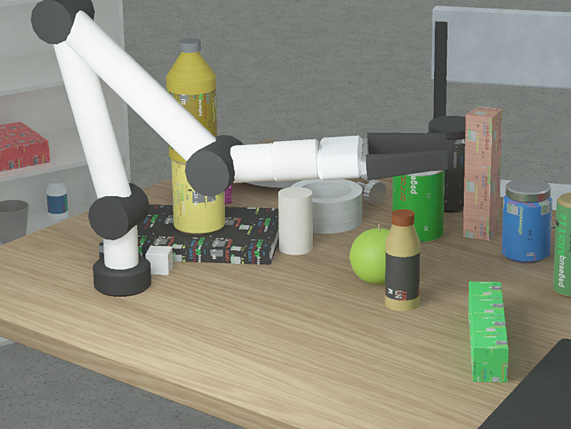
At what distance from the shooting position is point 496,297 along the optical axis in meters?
2.32

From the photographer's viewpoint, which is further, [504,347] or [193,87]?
[193,87]

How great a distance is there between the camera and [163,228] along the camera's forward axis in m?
2.63

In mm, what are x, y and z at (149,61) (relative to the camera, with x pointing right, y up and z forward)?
(-497, 559, 6671)

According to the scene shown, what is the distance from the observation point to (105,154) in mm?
2408

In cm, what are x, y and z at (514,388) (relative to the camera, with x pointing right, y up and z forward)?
(27.1, -20.5, 215.8)

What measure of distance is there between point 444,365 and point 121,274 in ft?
1.55

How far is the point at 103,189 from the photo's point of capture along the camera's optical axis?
7.944 feet

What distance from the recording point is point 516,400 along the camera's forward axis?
2.13 m

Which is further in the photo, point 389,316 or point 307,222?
point 307,222

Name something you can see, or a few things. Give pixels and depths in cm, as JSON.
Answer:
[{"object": "cube", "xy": [160, 259], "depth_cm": 251.8}, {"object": "bottle", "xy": [402, 262], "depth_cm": 237.6}]

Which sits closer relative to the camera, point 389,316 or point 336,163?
point 336,163

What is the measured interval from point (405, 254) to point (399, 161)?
8.24 inches

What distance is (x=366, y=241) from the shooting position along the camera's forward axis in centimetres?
245.5

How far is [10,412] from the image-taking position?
405.8cm

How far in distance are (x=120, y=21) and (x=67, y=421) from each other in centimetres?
95.0

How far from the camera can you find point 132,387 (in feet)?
13.66

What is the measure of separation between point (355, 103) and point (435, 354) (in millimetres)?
3922
